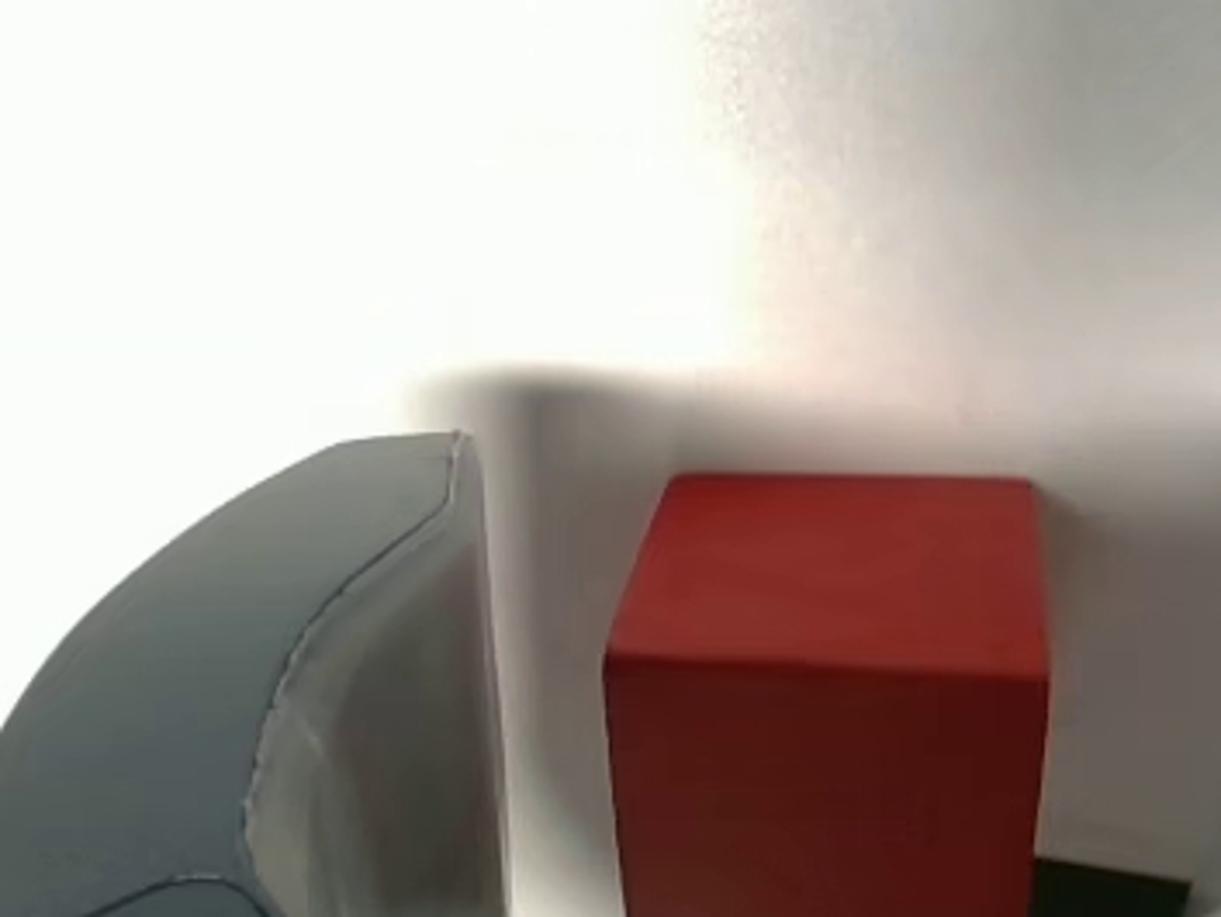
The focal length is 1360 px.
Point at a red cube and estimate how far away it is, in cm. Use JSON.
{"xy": [831, 655], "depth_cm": 12.3}
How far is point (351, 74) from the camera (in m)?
0.15
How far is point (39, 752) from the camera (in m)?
0.09
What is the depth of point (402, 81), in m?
0.15
